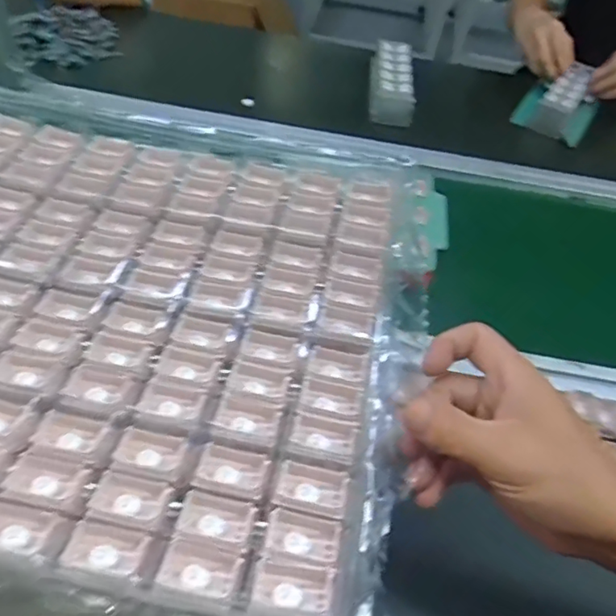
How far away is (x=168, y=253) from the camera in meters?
0.37

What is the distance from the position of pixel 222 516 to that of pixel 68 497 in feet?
0.24

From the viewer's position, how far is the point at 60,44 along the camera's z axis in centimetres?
86.2

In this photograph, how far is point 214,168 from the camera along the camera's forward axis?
434mm

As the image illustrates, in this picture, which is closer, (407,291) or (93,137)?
(407,291)

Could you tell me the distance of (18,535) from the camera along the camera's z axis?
0.25m

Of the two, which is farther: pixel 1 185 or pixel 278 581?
pixel 1 185

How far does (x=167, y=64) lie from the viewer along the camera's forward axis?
110.4 centimetres

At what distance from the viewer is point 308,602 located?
0.772ft

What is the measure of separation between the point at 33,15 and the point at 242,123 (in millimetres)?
400

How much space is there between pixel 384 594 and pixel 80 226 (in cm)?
35.7

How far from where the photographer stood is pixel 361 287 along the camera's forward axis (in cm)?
36.3

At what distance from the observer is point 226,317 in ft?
1.11

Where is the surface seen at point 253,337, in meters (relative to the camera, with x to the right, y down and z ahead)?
(-0.033, 0.018, 0.333)

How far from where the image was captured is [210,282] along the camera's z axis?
13.96 inches

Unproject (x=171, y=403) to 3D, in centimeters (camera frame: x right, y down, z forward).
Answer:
(-7.6, 5.3, 30.1)

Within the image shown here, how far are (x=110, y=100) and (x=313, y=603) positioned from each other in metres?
0.76

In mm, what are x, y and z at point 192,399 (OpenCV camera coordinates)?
(-64, 51, 302)

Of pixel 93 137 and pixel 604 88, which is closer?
pixel 93 137

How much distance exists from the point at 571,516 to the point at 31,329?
31.2 centimetres

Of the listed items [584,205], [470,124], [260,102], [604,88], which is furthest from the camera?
[260,102]

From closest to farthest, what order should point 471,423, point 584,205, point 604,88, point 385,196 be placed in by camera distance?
point 471,423 → point 385,196 → point 584,205 → point 604,88

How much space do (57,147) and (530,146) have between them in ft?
2.51
